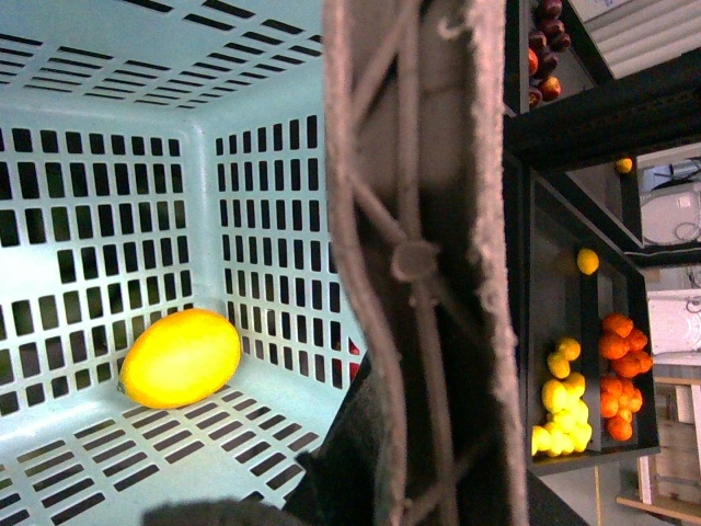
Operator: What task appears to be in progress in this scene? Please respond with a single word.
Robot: Shopping
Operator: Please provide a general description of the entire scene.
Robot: A light teal basket with slotted sides occupies the left of the view and has a yellow oval fruit inside it. A dark gripper part with pale edges runs down the middle of the image. On the right, dark display compartments hold groups of yellow, orange and dark red fruit.
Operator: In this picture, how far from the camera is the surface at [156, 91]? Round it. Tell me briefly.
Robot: 26 cm.
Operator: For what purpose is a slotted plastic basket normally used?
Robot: Holding and carrying items
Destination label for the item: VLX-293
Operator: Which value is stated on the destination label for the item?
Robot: The destination label states VLX-293.
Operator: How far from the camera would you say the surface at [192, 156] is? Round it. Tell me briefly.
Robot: About 32 cm.
